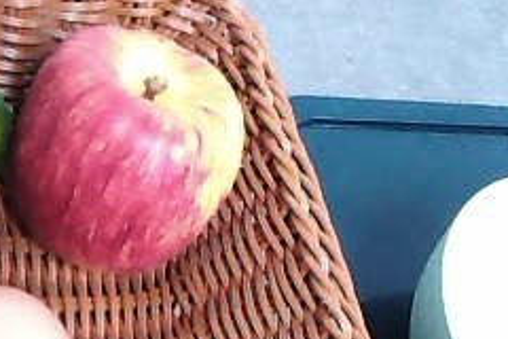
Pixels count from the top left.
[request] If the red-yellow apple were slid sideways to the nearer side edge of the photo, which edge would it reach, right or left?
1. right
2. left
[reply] 2
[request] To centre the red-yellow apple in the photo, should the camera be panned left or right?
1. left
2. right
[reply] 1
